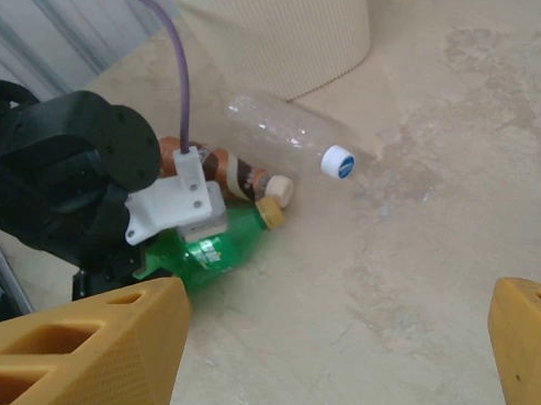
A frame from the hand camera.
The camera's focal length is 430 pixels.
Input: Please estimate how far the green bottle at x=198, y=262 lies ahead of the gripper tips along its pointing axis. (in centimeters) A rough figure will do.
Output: 23
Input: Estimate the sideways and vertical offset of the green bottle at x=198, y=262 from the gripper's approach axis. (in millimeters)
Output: 128 to the left / 200 down
